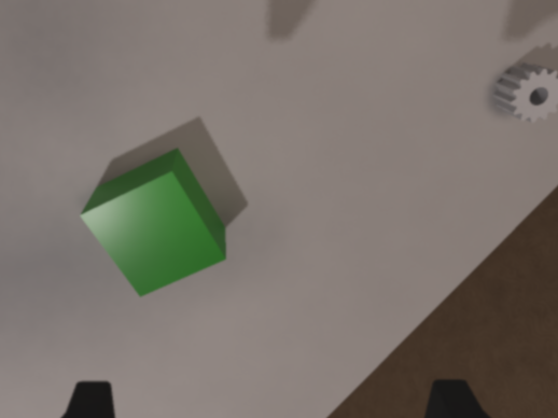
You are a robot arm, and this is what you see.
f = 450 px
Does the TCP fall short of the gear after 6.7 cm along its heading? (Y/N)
Y
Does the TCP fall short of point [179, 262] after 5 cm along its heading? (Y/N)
Y
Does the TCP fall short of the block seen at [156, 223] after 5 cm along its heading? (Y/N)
Y
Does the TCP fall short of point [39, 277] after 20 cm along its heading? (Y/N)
N
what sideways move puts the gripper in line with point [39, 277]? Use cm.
left: 10.7 cm
